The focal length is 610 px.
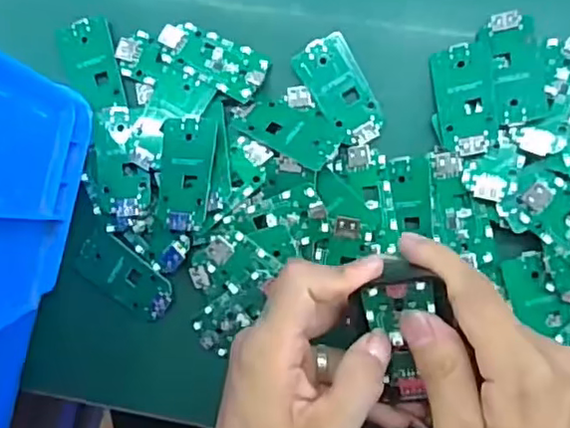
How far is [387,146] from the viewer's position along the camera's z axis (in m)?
0.345

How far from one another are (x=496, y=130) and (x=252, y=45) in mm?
146

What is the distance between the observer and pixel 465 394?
0.852 ft

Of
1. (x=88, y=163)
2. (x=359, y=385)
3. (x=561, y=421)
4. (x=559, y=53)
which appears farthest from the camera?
(x=88, y=163)

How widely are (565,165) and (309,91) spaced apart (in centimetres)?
14.3

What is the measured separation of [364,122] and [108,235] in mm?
164

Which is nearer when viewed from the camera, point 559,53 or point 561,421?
point 561,421

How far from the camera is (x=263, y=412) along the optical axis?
258mm

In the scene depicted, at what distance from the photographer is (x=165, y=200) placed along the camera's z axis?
1.123ft

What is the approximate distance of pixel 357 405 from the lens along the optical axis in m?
0.265

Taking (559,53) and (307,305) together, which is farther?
(559,53)

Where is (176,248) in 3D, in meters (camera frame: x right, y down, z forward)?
(-0.062, 0.020, 0.352)

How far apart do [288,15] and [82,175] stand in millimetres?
155

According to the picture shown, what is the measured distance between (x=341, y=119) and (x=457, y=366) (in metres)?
0.152

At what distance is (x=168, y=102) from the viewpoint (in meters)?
0.352

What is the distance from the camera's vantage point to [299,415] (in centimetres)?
26.5

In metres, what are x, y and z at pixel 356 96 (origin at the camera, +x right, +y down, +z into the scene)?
(0.040, -0.067, 0.347)

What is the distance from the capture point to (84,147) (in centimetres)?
36.0

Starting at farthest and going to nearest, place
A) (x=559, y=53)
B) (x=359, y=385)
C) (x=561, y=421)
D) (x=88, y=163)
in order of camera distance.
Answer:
1. (x=88, y=163)
2. (x=559, y=53)
3. (x=359, y=385)
4. (x=561, y=421)

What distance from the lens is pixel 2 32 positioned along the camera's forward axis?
0.373 metres

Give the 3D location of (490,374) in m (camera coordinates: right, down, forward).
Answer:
(0.084, 0.066, 0.250)

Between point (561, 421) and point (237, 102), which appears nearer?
point (561, 421)
